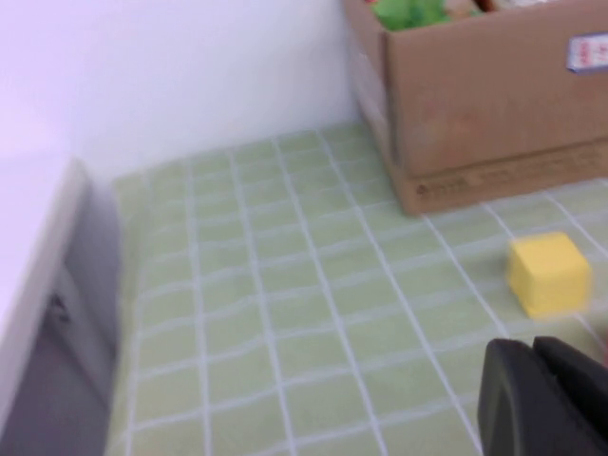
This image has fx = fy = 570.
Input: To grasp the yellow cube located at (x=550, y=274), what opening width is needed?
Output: Something like 5.2cm.
